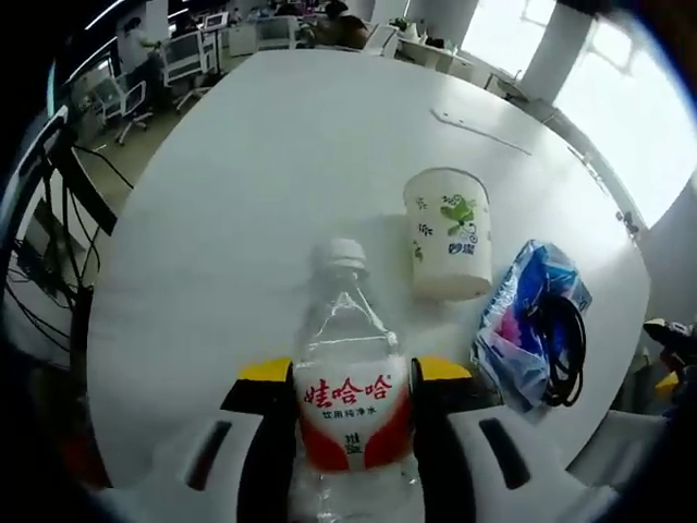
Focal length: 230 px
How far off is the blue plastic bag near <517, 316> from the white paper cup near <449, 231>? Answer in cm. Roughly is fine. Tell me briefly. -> Just about 9 centimetres.
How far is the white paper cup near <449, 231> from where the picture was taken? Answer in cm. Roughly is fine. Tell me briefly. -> I'd say 13 centimetres.
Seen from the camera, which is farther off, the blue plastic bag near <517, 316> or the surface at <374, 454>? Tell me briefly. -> It's the blue plastic bag near <517, 316>.
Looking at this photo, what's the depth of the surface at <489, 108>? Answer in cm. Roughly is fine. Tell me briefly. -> 52 centimetres from the camera.
